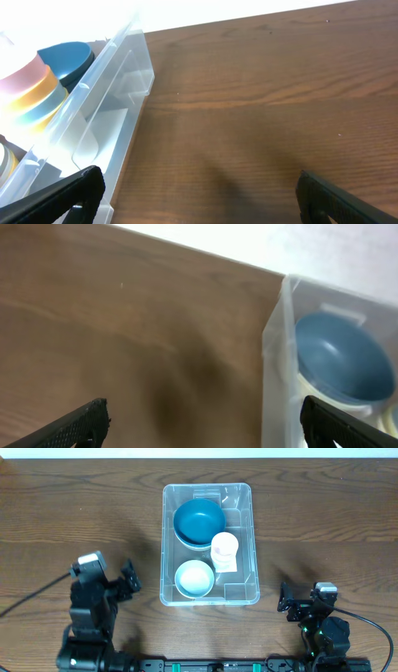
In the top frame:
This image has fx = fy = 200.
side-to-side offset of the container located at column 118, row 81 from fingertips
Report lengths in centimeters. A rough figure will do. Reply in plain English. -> Around 10 cm left.
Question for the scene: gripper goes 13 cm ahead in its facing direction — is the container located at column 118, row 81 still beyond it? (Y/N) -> Y
